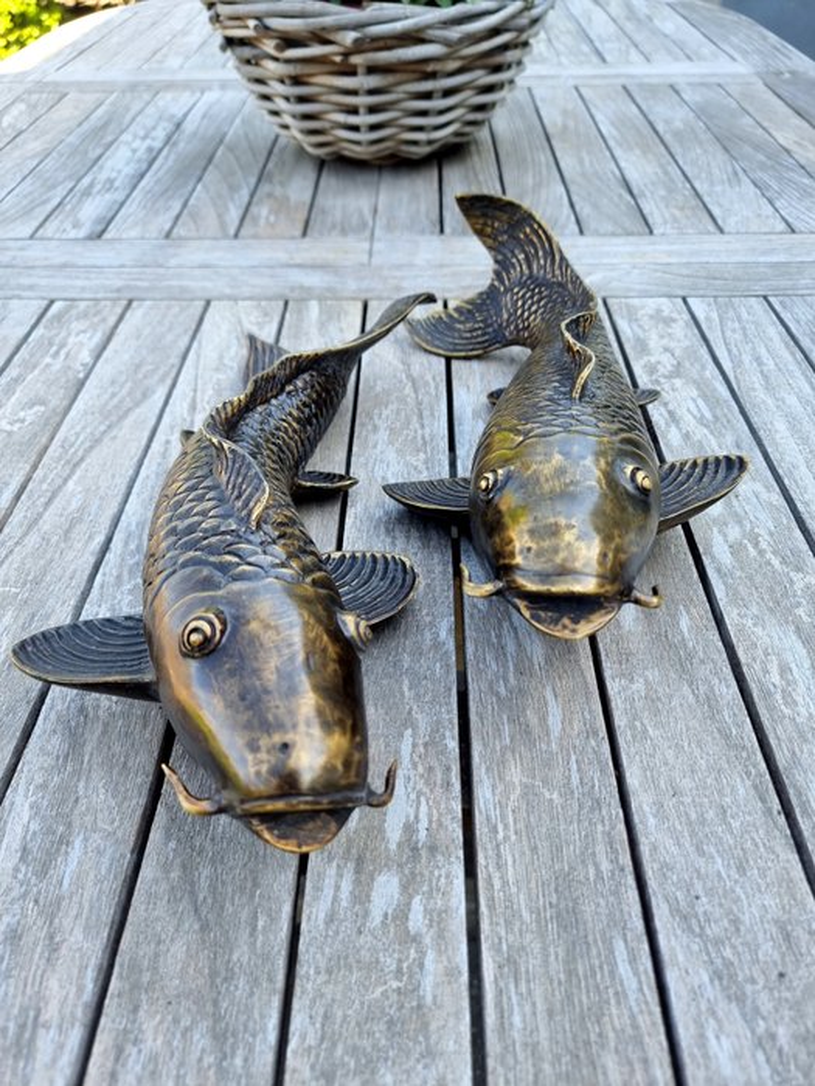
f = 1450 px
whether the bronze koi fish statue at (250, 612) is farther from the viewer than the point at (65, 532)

No.

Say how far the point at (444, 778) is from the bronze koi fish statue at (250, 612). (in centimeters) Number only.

14.3

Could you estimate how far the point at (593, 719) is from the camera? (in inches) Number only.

28.7

